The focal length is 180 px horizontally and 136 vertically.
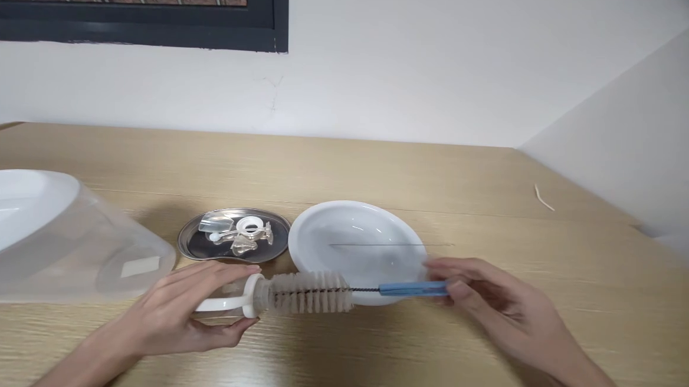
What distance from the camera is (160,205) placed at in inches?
11.81

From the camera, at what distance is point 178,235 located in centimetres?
25.4

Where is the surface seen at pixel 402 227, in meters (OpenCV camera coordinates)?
(0.088, 0.073, 0.335)

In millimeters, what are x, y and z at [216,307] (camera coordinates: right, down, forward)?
(-117, 141, 145)

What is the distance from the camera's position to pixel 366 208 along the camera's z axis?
0.331 metres

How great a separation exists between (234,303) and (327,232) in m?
0.179

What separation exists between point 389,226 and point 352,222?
0.063m

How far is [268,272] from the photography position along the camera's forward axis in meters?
0.271

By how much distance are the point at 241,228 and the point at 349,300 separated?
22.8cm

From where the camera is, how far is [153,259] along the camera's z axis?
0.223 metres

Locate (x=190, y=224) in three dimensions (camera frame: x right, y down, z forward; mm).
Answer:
(-277, 76, 274)

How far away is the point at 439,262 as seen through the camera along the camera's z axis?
0.764ft

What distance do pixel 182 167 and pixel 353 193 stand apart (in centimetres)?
47.0

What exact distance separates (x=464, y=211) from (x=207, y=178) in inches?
24.37

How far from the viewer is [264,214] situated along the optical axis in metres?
0.324

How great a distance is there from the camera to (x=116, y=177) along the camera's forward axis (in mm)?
344

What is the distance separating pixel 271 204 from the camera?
37.7cm
